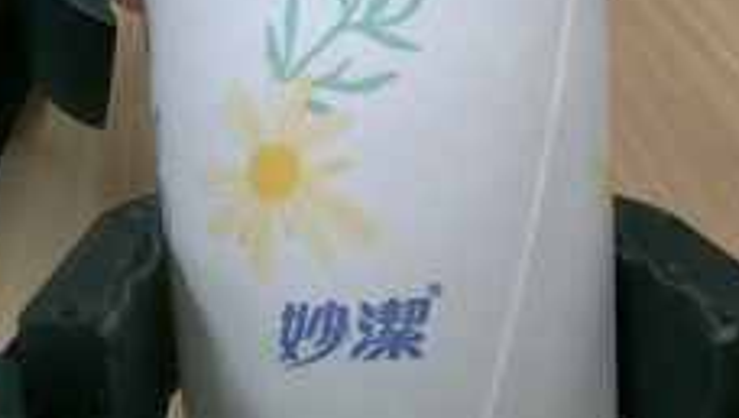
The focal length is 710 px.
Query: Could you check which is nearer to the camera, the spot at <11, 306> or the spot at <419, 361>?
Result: the spot at <419, 361>
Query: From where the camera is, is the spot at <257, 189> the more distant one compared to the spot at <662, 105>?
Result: no
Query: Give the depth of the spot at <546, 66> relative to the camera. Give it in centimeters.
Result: 7.1cm
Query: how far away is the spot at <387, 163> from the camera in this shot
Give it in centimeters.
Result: 6.9cm
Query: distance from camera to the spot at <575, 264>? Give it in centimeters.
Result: 7.5cm
